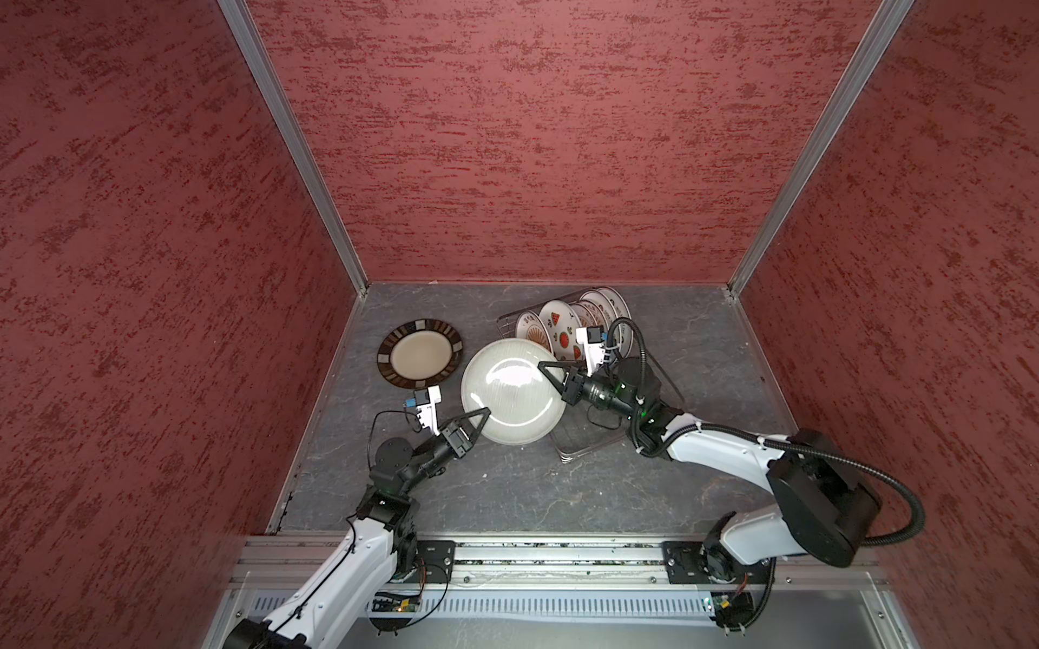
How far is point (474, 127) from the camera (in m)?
0.89
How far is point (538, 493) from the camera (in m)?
0.84
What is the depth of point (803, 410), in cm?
97.8
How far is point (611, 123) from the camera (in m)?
0.89
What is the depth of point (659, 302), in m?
1.21
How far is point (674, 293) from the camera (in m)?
1.24
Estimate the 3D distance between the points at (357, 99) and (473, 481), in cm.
87.2
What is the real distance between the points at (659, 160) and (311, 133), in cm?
83.1
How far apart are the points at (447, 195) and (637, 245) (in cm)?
56.4
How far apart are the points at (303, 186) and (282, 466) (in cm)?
67.6
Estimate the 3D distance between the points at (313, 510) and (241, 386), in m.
0.29
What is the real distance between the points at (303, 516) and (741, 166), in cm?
128.4
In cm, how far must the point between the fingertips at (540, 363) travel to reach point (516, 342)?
6.4
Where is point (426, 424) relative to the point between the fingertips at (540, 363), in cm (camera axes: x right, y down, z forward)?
-21.1, 10.6, -5.8
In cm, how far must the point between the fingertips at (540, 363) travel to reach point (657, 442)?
26.2
